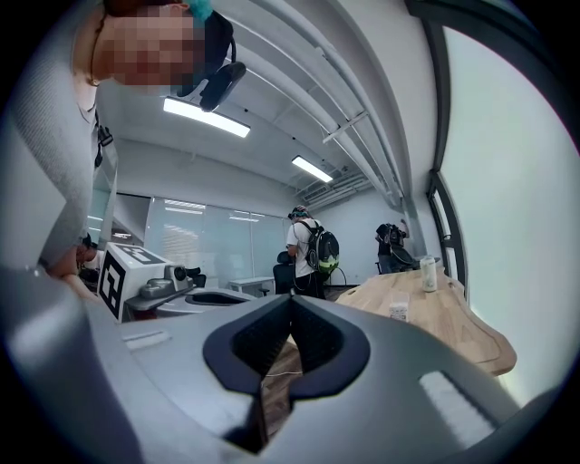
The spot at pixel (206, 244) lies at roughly 2.5 metres from the camera.
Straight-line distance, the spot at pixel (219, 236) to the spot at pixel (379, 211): 4.0 metres.
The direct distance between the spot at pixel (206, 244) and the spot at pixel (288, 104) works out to 3.0 metres.
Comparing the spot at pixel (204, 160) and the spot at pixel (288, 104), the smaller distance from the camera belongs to the spot at pixel (288, 104).
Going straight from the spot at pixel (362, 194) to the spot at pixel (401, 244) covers 2.1 metres.
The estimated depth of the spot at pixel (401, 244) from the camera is 2.0 metres.
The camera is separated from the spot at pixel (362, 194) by 3.7 metres.
